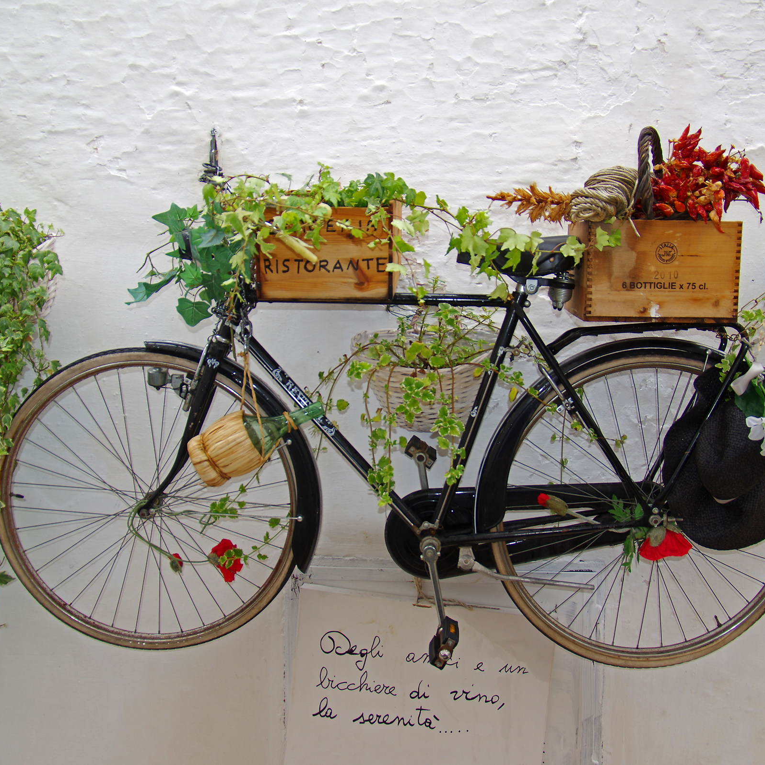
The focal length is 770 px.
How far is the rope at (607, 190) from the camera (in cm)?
162.0
